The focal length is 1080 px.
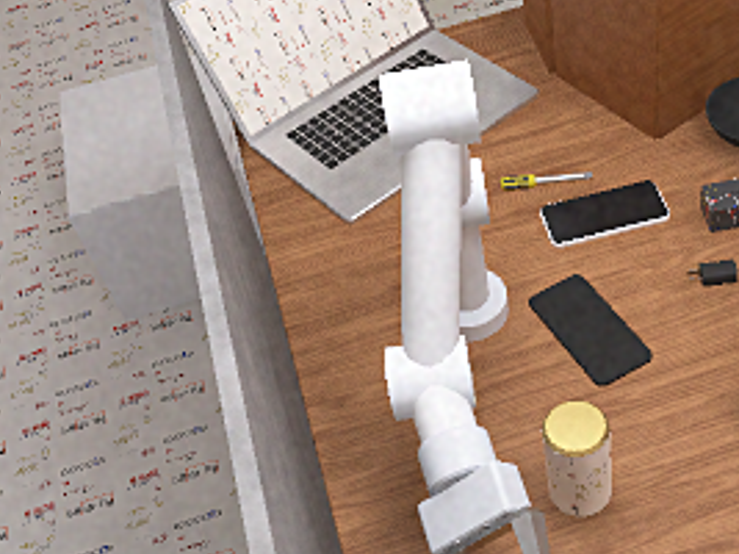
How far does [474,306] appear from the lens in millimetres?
1262

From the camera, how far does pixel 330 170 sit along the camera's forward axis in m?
1.52

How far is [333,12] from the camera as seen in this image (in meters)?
1.62

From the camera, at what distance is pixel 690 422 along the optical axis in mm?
1146

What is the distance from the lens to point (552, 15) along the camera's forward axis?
1514 mm

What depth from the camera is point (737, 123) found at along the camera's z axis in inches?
56.86

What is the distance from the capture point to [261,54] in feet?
5.19

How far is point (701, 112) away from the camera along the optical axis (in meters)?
1.48
